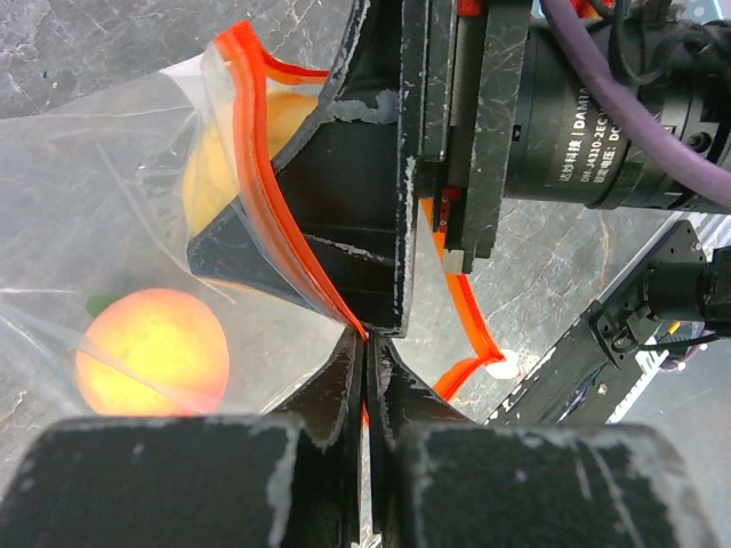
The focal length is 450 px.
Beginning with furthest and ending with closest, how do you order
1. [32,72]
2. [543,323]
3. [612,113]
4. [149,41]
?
[543,323]
[149,41]
[32,72]
[612,113]

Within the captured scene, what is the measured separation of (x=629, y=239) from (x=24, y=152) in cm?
54.9

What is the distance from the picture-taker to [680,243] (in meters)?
0.523

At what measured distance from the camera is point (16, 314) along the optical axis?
0.866 feet

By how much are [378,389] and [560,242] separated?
40.9 cm

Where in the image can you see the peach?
[154, 353]

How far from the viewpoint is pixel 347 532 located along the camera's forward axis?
0.072 metres

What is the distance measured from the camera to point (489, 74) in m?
0.109

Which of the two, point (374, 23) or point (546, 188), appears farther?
point (546, 188)

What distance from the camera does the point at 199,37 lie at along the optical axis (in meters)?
0.307

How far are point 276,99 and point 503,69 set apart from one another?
0.081 meters

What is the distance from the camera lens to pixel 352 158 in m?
0.116

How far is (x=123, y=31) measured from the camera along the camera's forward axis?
0.944 ft

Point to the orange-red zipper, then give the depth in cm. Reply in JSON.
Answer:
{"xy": [268, 194], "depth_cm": 12.4}

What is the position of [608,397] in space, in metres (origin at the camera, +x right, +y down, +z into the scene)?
(0.252, 0.133, 0.473)

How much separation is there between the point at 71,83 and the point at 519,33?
11.34 inches

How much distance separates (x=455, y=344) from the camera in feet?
1.298

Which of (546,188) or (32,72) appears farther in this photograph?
(32,72)

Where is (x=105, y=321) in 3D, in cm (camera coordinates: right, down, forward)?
(-17.1, 3.1, 28.3)
